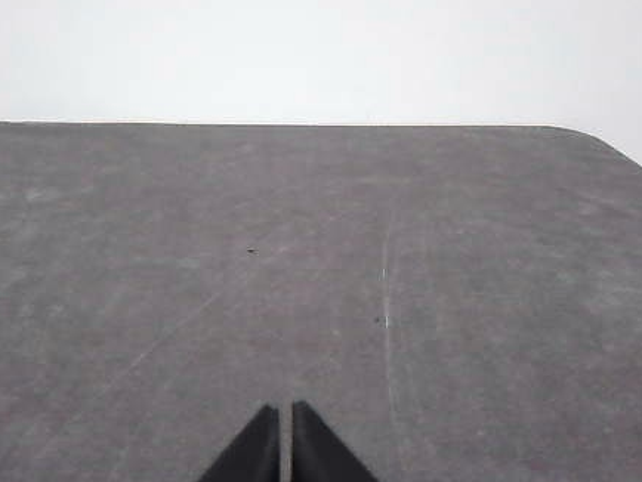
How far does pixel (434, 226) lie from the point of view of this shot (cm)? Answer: Close to 51.7 cm.
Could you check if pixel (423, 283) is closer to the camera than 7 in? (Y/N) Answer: N.
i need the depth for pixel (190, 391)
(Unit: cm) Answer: Roughly 32.7 cm from the viewpoint.
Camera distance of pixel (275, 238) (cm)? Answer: Close to 48.4 cm.
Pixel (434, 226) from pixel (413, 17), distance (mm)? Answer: I get 273 mm.
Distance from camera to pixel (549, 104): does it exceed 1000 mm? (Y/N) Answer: N.
